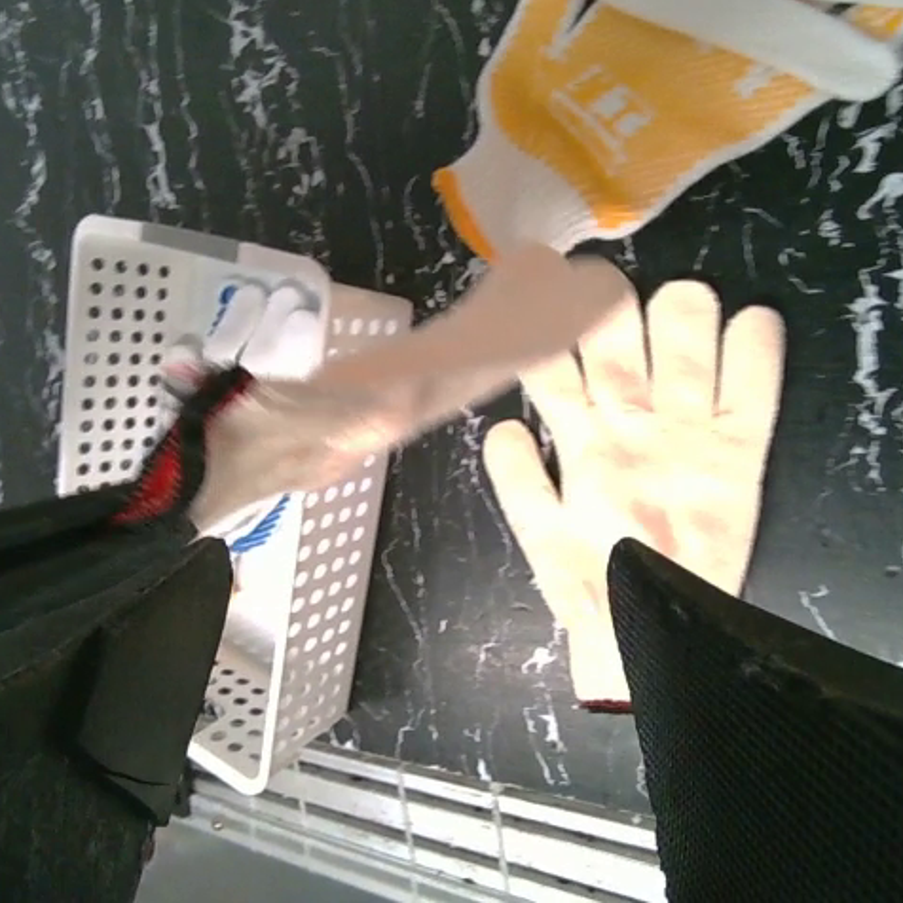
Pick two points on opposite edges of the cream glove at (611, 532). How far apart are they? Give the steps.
Real span: about 20.3 cm
Edges: (583, 702), (652, 298)
Span in the image = sqrt((652 - 583)^2 + (702 - 298)^2) = 410 px
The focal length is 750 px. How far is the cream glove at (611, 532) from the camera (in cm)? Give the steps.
Depth = focal length * real span / span in the image = 750 * 20.3 / 410 = 37.1 cm
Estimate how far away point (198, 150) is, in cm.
50.0
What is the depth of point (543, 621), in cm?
39.7
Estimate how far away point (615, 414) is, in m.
0.36
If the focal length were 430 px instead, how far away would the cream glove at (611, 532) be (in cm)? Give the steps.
Depth = focal length * real span / span in the image = 430 * 20.3 / 410 = 21.3 cm
